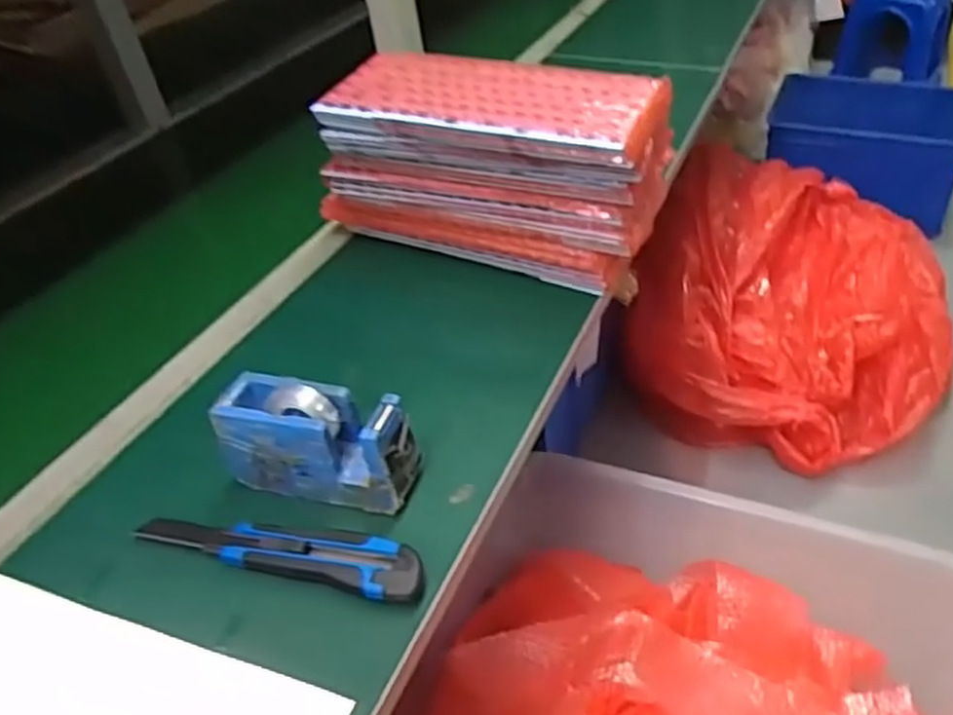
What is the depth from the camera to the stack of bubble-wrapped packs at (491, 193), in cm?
78.5
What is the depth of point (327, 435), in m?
0.532
